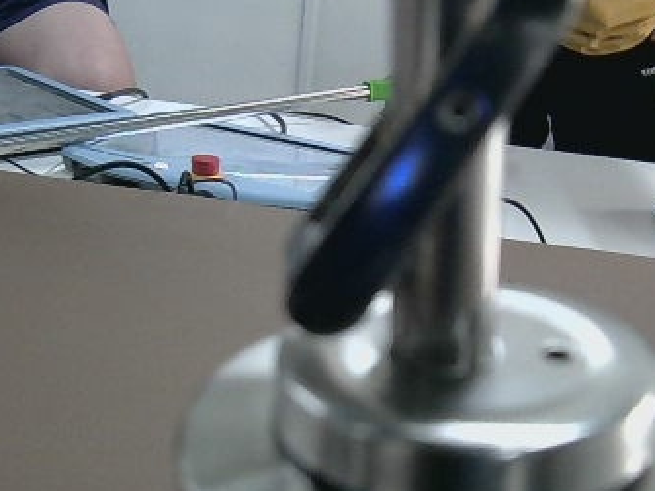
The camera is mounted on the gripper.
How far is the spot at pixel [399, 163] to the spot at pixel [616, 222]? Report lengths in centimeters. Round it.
95 cm
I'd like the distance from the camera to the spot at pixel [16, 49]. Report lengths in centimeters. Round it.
The depth is 149 cm.
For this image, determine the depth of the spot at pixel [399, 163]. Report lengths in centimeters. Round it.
The camera is 13 cm from the spot at pixel [399, 163].
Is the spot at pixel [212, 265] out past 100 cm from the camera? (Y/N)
N
